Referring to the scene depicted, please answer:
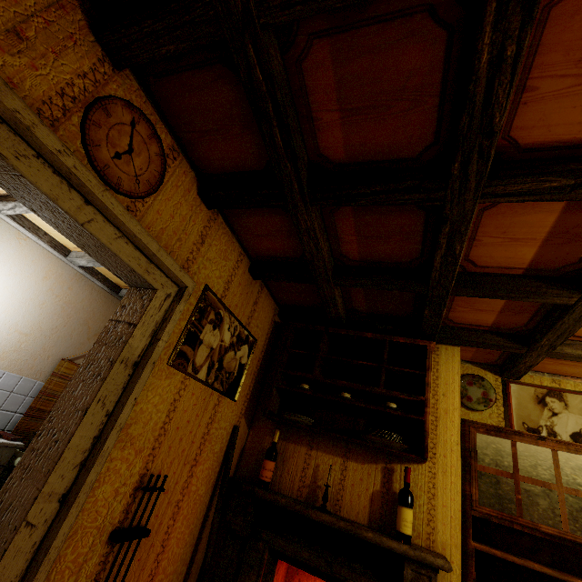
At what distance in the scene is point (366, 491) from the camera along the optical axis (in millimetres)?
2363

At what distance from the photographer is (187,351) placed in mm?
1956

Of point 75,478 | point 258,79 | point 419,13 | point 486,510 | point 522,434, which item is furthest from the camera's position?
point 522,434

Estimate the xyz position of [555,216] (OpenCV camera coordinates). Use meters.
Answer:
(1.36, -0.38, 1.50)

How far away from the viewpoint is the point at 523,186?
1298mm

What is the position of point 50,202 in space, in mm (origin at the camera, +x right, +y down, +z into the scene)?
(-963, -355, 1165)

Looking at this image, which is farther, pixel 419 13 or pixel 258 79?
pixel 258 79

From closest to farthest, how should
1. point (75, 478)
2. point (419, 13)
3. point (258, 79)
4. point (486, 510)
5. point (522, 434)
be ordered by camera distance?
point (419, 13), point (258, 79), point (75, 478), point (486, 510), point (522, 434)

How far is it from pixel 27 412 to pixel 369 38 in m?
4.71

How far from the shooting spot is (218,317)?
7.37 ft

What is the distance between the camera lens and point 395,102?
4.11 ft

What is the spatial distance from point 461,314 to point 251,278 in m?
1.85

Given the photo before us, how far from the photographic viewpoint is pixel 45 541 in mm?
1228

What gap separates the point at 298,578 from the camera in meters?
2.57

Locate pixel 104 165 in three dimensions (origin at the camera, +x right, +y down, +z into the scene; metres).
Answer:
(-0.86, -0.58, 1.33)

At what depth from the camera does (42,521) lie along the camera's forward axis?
122 cm

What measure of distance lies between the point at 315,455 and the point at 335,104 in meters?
2.65

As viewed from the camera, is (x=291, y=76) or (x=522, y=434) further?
(x=522, y=434)

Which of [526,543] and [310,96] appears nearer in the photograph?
[310,96]

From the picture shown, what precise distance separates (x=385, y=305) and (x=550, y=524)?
6.22ft

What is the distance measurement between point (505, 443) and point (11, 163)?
3475mm

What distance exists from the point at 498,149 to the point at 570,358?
6.92ft

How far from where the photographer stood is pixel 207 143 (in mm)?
1696
